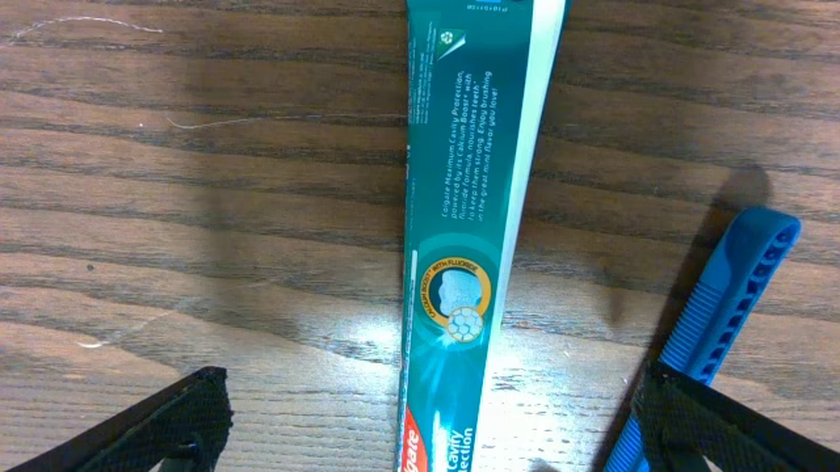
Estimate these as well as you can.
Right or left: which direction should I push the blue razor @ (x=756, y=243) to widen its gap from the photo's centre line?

right

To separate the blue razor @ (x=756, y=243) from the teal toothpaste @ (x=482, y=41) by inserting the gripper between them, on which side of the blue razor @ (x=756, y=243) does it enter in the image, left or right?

left

